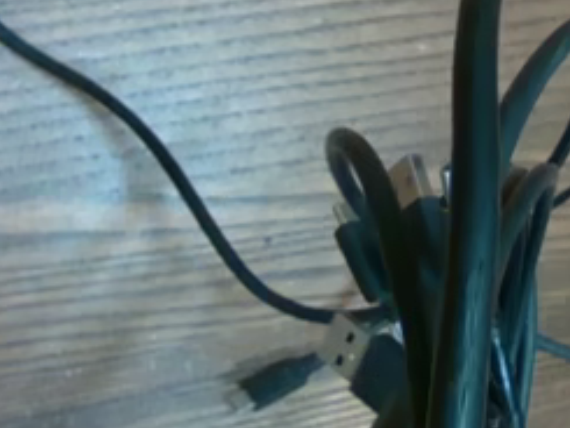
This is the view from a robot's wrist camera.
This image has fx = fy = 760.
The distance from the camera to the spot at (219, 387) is 30 centimeters.
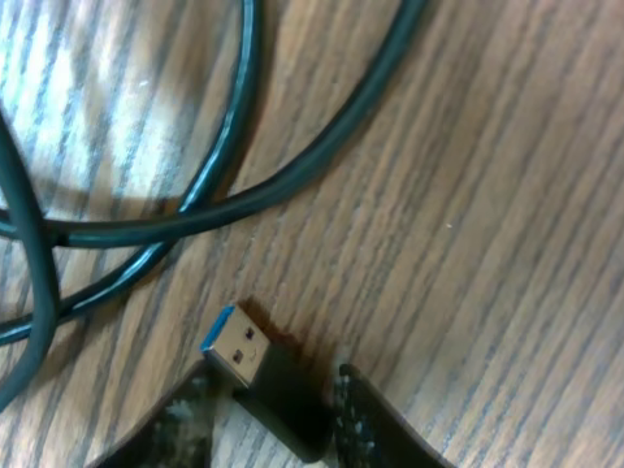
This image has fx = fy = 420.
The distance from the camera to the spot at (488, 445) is 12 centimeters.
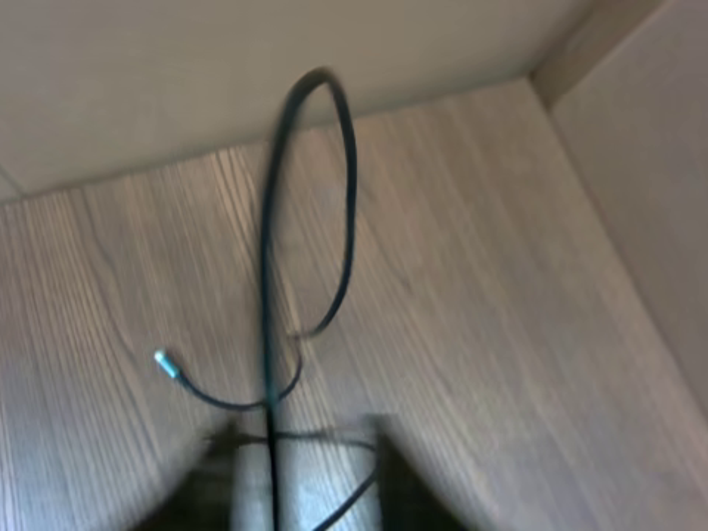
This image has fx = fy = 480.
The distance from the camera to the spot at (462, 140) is 59 centimeters.
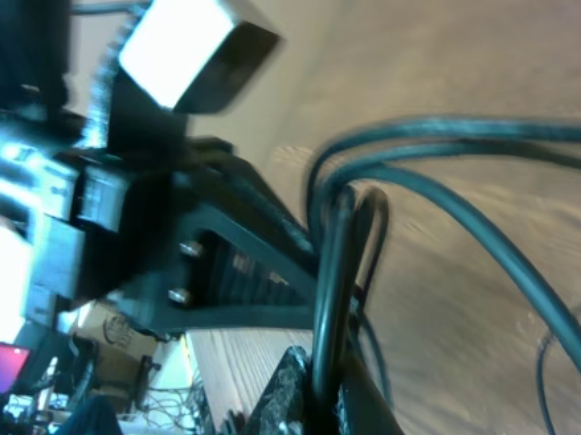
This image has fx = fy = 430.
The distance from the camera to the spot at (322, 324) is 8 centimeters.
